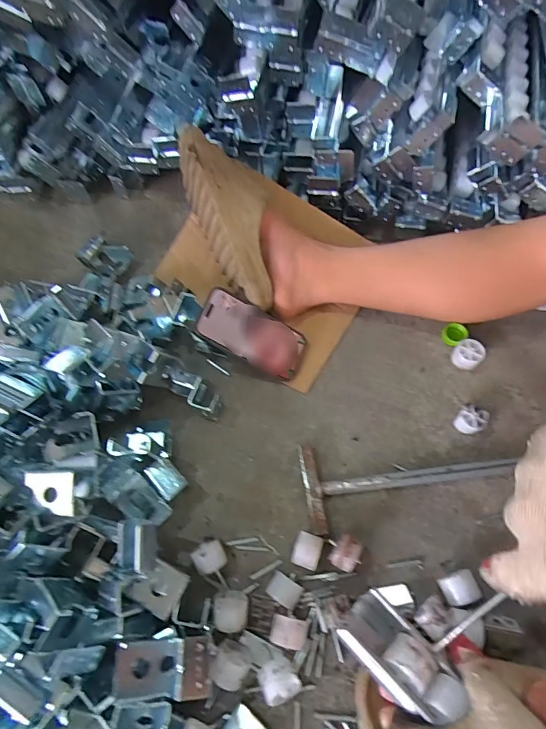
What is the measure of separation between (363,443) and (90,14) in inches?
26.18

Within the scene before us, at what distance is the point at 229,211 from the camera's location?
1.718 feet

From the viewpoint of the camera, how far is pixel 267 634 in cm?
42.7

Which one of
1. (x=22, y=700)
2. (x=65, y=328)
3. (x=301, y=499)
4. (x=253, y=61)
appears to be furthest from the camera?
(x=253, y=61)

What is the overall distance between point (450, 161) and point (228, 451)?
57.4cm

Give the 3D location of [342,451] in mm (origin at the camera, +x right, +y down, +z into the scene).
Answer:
(88, 109, 524)

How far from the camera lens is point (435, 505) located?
0.49 meters

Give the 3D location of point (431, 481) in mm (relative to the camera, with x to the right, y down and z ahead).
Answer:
(184, 136, 485)

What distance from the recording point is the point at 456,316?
54.5cm

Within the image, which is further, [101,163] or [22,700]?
[101,163]

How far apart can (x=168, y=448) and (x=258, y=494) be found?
0.13m

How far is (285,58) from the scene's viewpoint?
603 mm

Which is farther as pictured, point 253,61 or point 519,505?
point 253,61

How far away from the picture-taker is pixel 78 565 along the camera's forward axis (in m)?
0.48

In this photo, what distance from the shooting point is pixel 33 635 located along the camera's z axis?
1.211 feet

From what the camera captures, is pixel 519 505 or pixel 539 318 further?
pixel 539 318

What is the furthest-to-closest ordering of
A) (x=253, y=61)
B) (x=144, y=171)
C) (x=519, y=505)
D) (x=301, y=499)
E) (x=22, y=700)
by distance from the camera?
(x=144, y=171) > (x=253, y=61) > (x=301, y=499) > (x=22, y=700) > (x=519, y=505)

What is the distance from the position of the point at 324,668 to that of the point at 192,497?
8.99 inches

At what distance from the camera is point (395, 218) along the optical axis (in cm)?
62.9

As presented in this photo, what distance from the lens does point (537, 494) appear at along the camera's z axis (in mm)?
202

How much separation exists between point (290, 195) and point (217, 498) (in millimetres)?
427

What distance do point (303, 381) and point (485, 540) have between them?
0.923 ft

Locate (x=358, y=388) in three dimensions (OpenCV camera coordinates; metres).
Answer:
(0.115, 0.033, 0.560)
